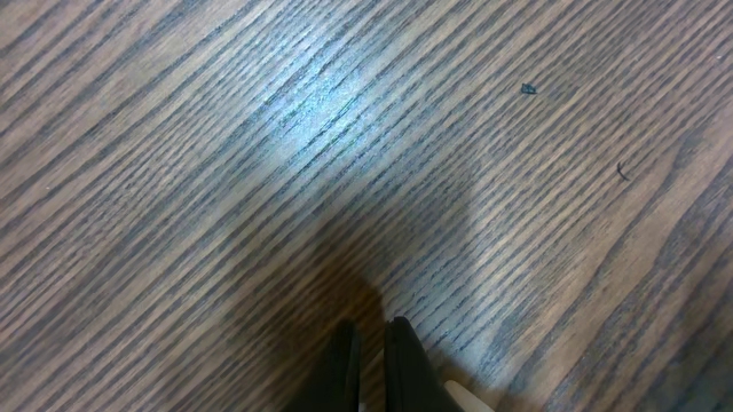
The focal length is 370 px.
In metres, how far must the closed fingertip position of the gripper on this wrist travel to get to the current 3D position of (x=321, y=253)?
0.03

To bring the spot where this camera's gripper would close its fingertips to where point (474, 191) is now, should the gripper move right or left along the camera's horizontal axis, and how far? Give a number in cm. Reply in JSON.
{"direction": "right", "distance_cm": 3.0}

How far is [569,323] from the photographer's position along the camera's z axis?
0.349 feet

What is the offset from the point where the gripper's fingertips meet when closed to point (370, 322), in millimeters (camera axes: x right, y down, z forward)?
(1, -2, 8)

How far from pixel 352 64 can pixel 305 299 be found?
0.07m

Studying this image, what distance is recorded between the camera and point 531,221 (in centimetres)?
10.5

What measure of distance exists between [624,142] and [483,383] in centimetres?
8.0

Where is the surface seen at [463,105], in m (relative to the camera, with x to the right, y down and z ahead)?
(0.026, -0.028, 0.103)

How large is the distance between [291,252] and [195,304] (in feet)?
0.10

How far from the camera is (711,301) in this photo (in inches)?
4.27

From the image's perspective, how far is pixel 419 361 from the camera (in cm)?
7.0

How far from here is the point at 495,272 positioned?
0.343 ft

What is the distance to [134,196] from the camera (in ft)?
0.33

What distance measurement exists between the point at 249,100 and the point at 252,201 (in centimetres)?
2.7

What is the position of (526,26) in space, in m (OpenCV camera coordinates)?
(0.044, -0.050, 0.103)

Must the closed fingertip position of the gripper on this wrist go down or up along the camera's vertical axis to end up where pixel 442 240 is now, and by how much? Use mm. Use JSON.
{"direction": "up", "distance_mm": 24}

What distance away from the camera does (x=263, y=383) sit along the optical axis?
0.10 metres

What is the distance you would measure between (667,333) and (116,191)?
0.528ft

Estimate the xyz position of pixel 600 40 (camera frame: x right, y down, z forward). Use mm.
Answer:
(66, -47, 104)

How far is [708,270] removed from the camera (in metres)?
0.11

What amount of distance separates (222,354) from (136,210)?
45 mm

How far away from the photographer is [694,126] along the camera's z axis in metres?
0.11
